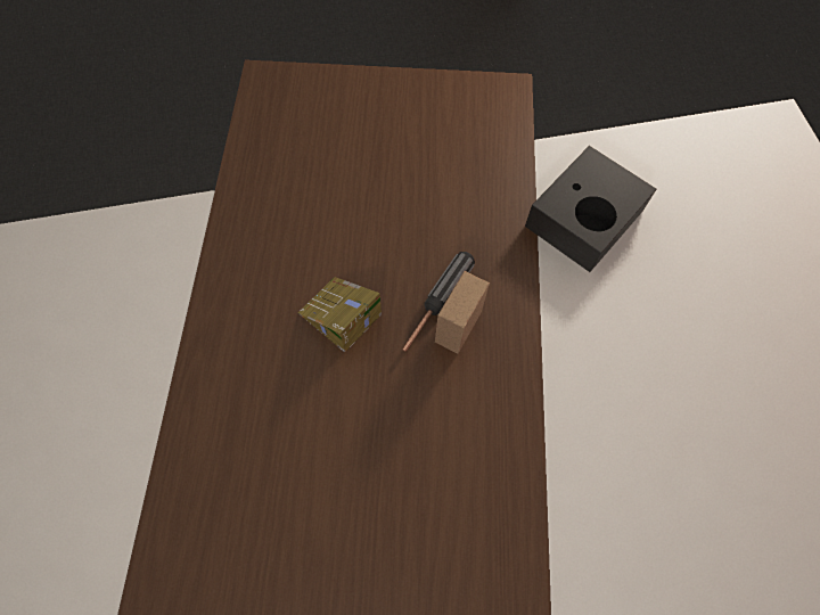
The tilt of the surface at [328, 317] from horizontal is 37°.
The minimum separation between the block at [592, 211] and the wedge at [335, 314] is 155 millimeters.
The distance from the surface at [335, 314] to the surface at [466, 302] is 105 millimeters.
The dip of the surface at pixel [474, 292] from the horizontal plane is 1°.
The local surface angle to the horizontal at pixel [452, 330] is 90°.
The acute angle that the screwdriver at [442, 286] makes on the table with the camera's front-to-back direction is 31°.
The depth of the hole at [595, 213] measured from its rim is 29 millimeters.
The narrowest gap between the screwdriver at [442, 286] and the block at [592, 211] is 62 millimeters.
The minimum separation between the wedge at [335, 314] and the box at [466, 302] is 51 millimeters.
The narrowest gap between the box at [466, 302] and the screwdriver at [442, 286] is 4 millimeters.
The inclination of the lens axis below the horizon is 65°.
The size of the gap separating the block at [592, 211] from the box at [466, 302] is 93 millimeters.
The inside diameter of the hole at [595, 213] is 36 millimeters.
